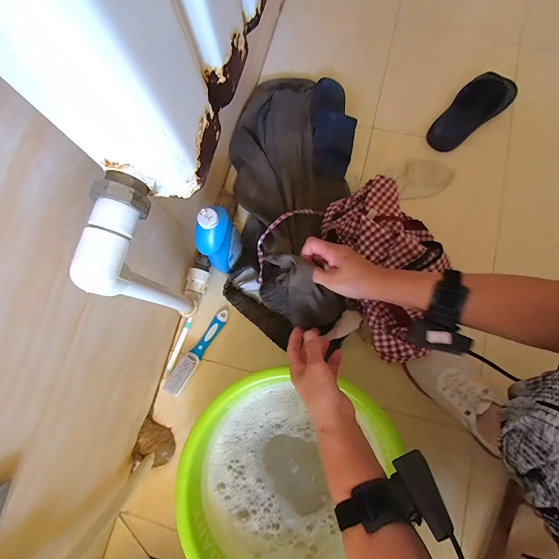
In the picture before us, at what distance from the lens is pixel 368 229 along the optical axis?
0.543 m

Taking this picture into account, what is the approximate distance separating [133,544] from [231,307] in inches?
18.05

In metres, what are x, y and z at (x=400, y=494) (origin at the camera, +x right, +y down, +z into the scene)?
(0.117, 0.209, 0.298)

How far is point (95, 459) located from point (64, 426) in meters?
0.133

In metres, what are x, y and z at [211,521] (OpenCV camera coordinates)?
(-0.111, 0.395, 0.499)

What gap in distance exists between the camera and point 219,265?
59.9 centimetres

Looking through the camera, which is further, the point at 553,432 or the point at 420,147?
the point at 420,147

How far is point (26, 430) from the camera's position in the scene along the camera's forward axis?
32.0 cm

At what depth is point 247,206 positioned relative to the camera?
63.4cm

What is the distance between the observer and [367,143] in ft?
2.296

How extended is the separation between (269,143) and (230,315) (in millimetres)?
384

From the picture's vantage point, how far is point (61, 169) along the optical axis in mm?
293

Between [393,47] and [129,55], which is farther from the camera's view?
[393,47]

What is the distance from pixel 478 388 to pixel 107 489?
25.95 inches

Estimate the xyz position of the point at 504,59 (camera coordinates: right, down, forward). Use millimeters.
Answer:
(512, -499, 706)

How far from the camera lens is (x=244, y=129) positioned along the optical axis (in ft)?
2.232

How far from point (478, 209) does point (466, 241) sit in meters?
0.073

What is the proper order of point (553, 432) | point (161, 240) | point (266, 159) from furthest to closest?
point (266, 159)
point (161, 240)
point (553, 432)

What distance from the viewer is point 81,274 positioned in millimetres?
240

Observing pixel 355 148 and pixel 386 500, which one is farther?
pixel 355 148

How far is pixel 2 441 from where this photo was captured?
297mm

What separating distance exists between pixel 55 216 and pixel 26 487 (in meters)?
0.299

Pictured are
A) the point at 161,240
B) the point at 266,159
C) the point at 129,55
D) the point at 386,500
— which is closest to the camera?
the point at 129,55
